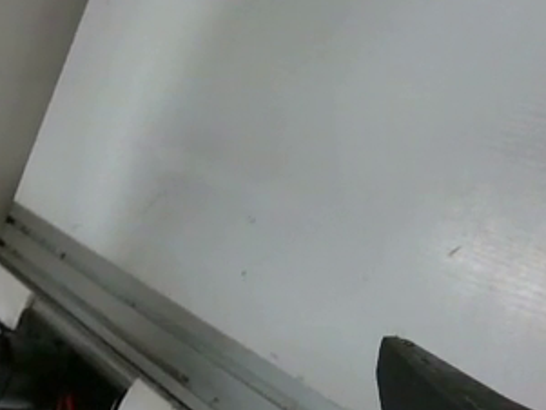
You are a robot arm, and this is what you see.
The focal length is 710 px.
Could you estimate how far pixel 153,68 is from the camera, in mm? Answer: 667
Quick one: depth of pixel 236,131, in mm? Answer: 556
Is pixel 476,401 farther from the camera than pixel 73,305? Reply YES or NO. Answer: NO
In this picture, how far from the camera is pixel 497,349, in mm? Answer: 367
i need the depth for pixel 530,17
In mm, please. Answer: 412
